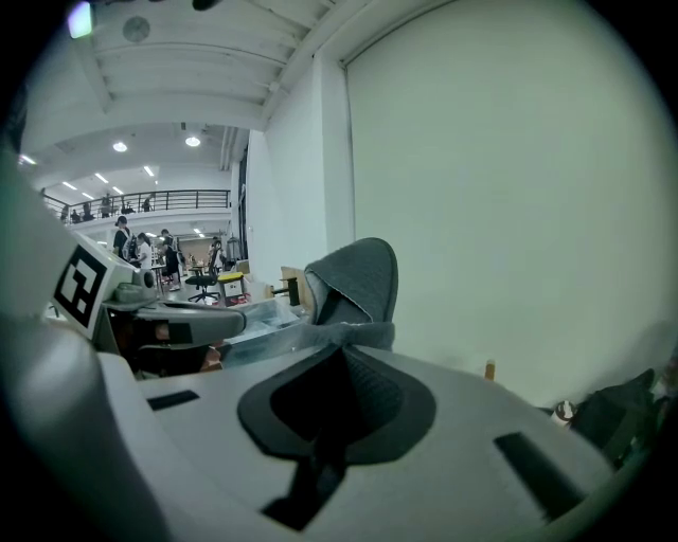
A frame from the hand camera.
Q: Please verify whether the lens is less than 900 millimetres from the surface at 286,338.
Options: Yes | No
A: Yes
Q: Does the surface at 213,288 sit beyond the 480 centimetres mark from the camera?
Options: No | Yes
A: No
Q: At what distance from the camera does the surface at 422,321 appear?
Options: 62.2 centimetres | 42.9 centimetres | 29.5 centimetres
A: 62.2 centimetres
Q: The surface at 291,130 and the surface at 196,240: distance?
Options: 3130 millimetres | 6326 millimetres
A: 6326 millimetres
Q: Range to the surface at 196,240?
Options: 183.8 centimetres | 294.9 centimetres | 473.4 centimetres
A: 473.4 centimetres
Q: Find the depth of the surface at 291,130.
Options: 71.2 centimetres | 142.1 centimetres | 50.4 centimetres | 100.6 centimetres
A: 100.6 centimetres
